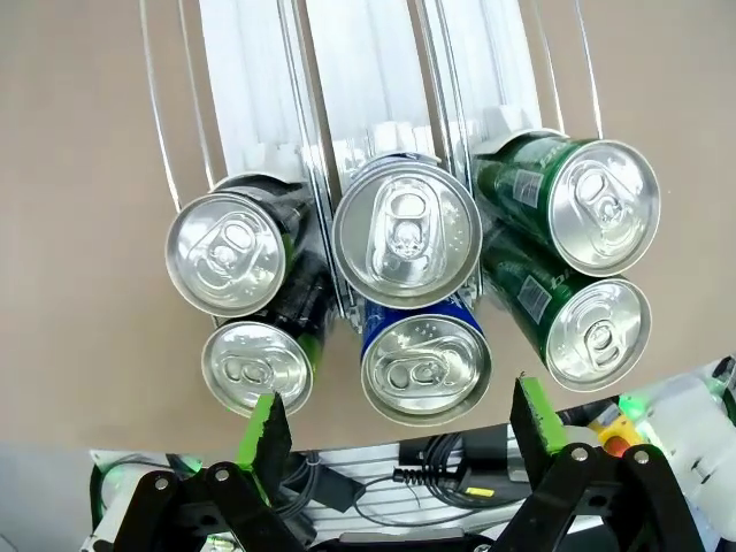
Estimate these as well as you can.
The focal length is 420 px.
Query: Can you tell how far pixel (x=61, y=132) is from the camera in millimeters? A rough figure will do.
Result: 258
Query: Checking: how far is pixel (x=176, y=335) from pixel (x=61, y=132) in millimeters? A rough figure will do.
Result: 197
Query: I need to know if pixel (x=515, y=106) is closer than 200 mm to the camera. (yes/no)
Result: no
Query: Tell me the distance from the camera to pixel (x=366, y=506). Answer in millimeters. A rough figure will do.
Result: 558
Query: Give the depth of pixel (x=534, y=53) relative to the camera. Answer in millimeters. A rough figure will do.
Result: 239
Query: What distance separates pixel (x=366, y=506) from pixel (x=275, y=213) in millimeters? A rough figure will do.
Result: 536
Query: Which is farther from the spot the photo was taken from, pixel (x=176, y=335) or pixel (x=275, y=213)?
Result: pixel (x=176, y=335)
